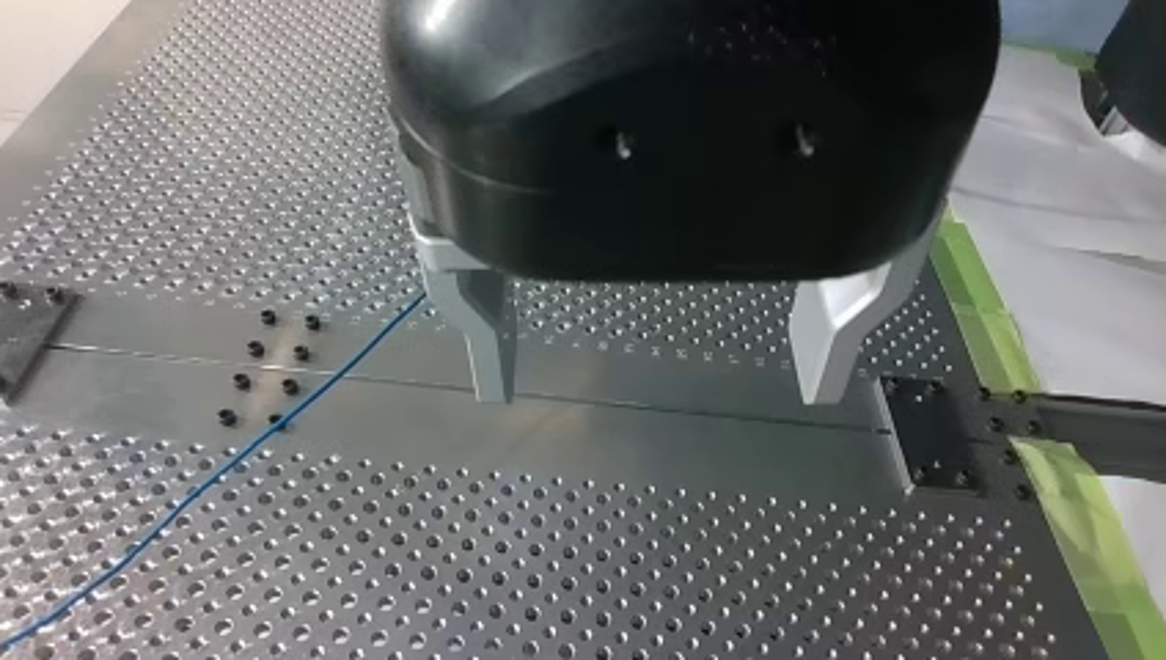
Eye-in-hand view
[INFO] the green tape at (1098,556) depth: 54.6 cm
